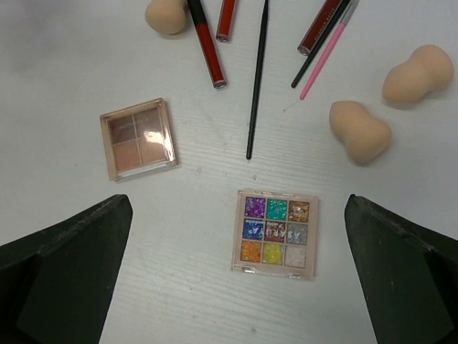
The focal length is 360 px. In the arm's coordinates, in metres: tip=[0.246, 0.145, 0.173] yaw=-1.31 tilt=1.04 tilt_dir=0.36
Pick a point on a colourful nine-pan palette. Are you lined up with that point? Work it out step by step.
Colourful nine-pan palette: pixel (275, 233)
Spot straight below the gripper: (273, 209)
Offset right in the image ≈ 0.002 m
Offset up in the image ≈ -0.021 m
Image right, in the arm's axes = (cos(yaw), sin(yaw)) = (cos(-1.31), sin(-1.31)) = (0.258, -0.966)
Image up, in the arm's axes = (-sin(yaw), cos(yaw)) = (0.966, 0.258)
Move = offset right × image right + offset up × image up = 0.002 × (0.258, -0.966) + (-0.021) × (0.966, 0.258) = (-0.020, -0.007) m
Goal = tip + move = (0.246, 0.145) + (-0.020, -0.007) = (0.226, 0.138) m
Length of the move = √((-0.020)² + (-0.007)²) = 0.021 m
Lined up (within 0.02 m)? 0.021 ≥ 0.02, so no
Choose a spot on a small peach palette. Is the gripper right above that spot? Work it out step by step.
Small peach palette: pixel (138, 136)
Spot straight below the gripper: (273, 209)
Offset right in the image ≈ -0.127 m
Offset up in the image ≈ 0.069 m
Image right, in the arm's axes = (cos(yaw), sin(yaw)) = (cos(-1.31), sin(-1.31)) = (0.258, -0.966)
Image up, in the arm's axes = (-sin(yaw), cos(yaw)) = (0.966, 0.258)
Move = offset right × image right + offset up × image up = -0.127 × (0.258, -0.966) + 0.069 × (0.966, 0.258) = (0.034, 0.140) m
Goal = tip + move = (0.246, 0.145) + (0.034, 0.140) = (0.280, 0.285) m
Length of the move = √(0.034² + 0.140²) = 0.144 m
Lined up (within 0.02 m)? 0.144 ≥ 0.02, so no
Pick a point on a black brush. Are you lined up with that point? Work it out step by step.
Black brush: pixel (258, 76)
Spot straight below the gripper: (273, 209)
Offset right in the image ≈ -0.011 m
Offset up in the image ≈ 0.123 m
Image right, in the arm's axes = (cos(yaw), sin(yaw)) = (cos(-1.31), sin(-1.31)) = (0.258, -0.966)
Image up, in the arm's axes = (-sin(yaw), cos(yaw)) = (0.966, 0.258)
Move = offset right × image right + offset up × image up = -0.011 × (0.258, -0.966) + 0.123 × (0.966, 0.258) = (0.116, 0.042) m
Goal = tip + move = (0.246, 0.145) + (0.116, 0.042) = (0.362, 0.187) m
Length of the move = √(0.116² + 0.042²) = 0.123 m
Lined up (within 0.02 m)? 0.123 ≥ 0.02, so no
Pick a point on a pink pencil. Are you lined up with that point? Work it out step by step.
Pink pencil: pixel (330, 46)
Spot straight below the gripper: (273, 209)
Offset right in the image ≈ 0.056 m
Offset up in the image ≈ 0.147 m
Image right, in the arm's axes = (cos(yaw), sin(yaw)) = (cos(-1.31), sin(-1.31)) = (0.258, -0.966)
Image up, in the arm's axes = (-sin(yaw), cos(yaw)) = (0.966, 0.258)
Move = offset right × image right + offset up × image up = 0.056 × (0.258, -0.966) + 0.147 × (0.966, 0.258) = (0.156, -0.016) m
Goal = tip + move = (0.246, 0.145) + (0.156, -0.016) = (0.402, 0.129) m
Length of the move = √(0.156² + (-0.016)²) = 0.157 m
Lined up (within 0.02 m)? 0.157 ≥ 0.02, so no
